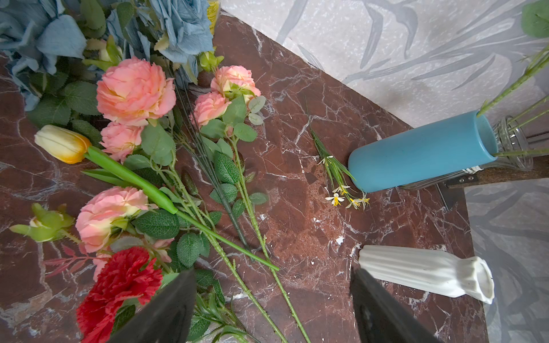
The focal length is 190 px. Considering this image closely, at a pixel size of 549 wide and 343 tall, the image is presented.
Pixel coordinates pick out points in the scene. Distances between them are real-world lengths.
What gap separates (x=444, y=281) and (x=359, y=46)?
0.451 metres

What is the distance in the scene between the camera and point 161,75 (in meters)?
0.204

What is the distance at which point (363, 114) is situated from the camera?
517 millimetres

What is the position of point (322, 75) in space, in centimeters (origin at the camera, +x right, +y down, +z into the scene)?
(12.3, -22.2, 47.8)

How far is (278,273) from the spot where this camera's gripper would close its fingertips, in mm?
248

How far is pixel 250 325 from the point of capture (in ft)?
0.926

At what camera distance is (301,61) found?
1.498 ft

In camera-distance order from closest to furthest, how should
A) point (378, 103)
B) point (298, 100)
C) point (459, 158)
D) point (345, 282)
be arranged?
point (459, 158) → point (345, 282) → point (298, 100) → point (378, 103)

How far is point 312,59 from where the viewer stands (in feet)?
1.558

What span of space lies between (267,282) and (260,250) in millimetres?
46

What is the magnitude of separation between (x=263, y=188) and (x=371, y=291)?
27.2 centimetres

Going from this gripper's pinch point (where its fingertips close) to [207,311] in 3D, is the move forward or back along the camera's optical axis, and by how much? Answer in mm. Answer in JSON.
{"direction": "forward", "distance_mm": 136}

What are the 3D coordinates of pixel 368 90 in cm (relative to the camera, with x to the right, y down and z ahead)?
(26.8, -21.1, 53.8)

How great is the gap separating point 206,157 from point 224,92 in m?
0.102

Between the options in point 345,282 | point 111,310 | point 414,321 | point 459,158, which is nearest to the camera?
point 414,321

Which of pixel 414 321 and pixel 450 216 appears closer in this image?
pixel 414 321

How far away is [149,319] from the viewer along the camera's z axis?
2.54 inches

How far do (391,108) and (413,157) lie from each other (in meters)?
0.323

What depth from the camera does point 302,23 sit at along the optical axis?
0.414 m

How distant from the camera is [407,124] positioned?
60.4 centimetres

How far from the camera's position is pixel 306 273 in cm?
34.0

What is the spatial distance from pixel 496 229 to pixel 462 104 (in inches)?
16.65

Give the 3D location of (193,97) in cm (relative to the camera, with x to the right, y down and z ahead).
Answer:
(-13.3, -11.4, 32.1)

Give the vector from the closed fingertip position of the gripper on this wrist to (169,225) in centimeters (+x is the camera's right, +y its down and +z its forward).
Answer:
(-13.2, 1.5, 15.0)

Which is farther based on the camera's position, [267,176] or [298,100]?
[298,100]

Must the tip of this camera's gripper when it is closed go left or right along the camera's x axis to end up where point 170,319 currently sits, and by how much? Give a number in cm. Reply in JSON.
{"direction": "left", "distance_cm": 4.0}
